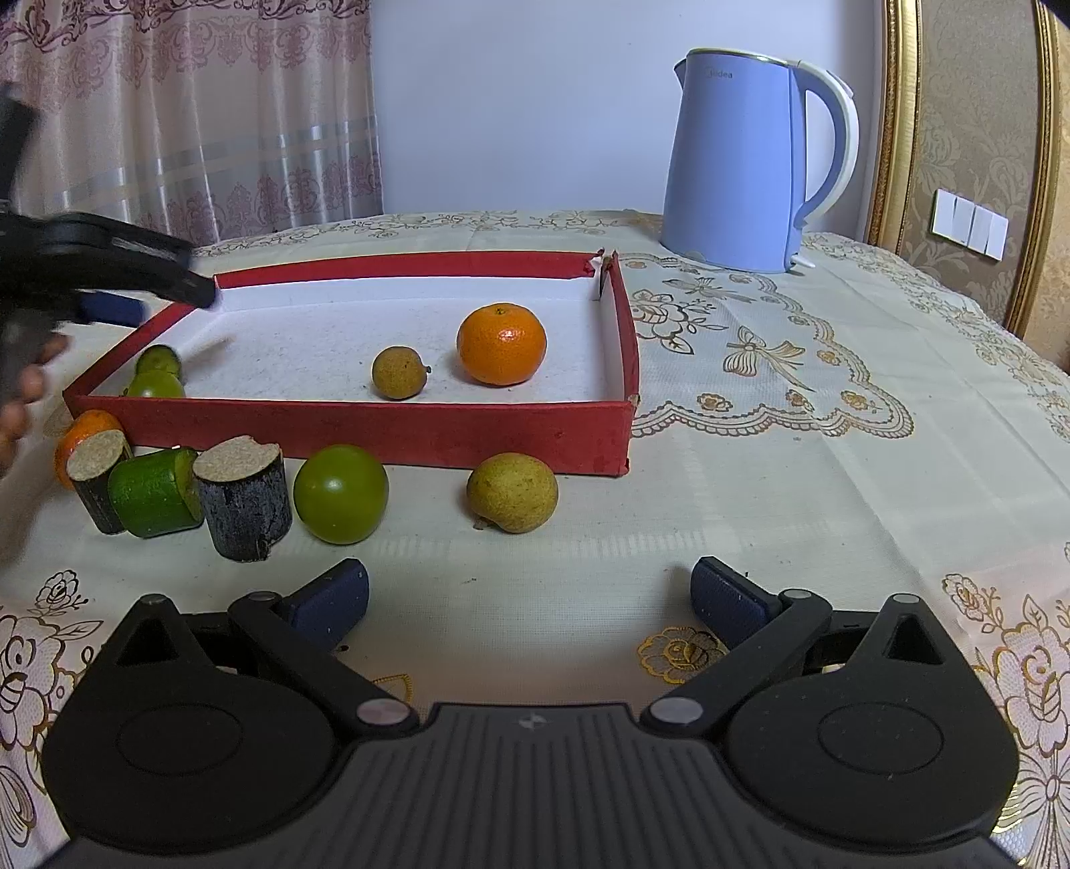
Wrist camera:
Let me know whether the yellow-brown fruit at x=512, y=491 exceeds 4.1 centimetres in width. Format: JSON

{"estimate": false}

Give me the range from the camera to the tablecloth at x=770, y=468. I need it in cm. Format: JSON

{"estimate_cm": 20.2}

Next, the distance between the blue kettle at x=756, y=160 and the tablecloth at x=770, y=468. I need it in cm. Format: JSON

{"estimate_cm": 35.4}

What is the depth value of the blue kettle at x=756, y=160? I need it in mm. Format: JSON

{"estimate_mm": 386}

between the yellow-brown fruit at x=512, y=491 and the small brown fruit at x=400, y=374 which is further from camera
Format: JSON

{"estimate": "small brown fruit"}

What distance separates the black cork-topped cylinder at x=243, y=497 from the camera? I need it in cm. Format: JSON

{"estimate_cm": 15.0}

